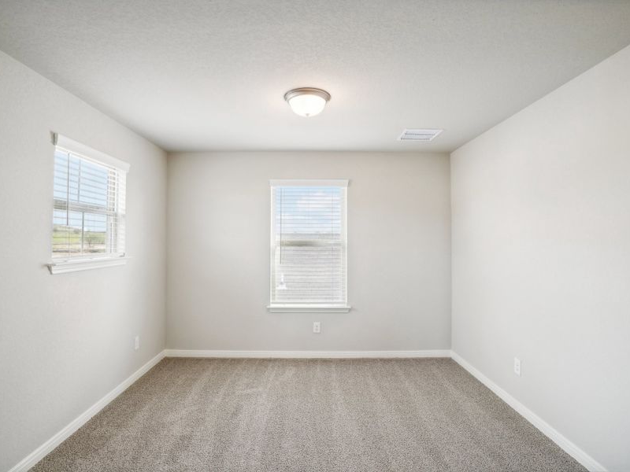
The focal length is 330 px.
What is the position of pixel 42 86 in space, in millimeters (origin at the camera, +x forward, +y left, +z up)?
(2142, 1793, 985)

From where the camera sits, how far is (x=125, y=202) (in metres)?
3.14

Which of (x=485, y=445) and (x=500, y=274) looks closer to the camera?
(x=485, y=445)

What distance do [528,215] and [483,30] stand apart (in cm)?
159

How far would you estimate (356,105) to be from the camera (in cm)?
264

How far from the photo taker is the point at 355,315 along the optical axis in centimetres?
408

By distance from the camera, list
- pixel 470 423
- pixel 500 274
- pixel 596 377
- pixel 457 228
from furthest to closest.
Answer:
pixel 457 228 > pixel 500 274 > pixel 470 423 > pixel 596 377

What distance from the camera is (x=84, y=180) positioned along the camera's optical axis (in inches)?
102

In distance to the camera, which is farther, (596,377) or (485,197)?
(485,197)

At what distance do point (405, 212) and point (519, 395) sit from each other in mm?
2163

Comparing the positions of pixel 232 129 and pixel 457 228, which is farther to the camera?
pixel 457 228

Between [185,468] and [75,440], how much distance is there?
3.05 feet

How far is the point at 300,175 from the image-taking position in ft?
13.3

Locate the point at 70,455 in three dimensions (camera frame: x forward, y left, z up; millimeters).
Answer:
(2154, 1613, -1450)

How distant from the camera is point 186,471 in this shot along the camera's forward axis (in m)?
2.02

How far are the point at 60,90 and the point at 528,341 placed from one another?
3.98m

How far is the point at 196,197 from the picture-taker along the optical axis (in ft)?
13.2

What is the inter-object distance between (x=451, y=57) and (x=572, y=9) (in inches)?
22.0

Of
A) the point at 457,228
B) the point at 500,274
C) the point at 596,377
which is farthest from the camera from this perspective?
the point at 457,228

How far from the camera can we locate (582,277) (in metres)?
2.20

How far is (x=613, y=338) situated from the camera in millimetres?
1973

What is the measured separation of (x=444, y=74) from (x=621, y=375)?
81.1 inches

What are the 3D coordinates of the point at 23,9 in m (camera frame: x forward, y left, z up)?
(1.52, 1.37, 1.06)
